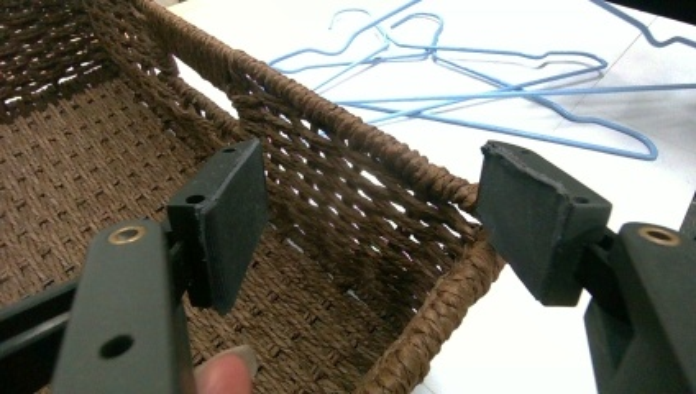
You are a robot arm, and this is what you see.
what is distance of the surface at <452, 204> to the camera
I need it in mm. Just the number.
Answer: 119
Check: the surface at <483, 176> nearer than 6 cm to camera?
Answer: no
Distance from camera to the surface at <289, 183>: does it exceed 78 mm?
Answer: yes
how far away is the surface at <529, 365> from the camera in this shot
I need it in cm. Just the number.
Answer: 19.0
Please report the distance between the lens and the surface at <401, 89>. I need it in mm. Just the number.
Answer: 342
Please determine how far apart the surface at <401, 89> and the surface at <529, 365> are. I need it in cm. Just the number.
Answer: 25.1
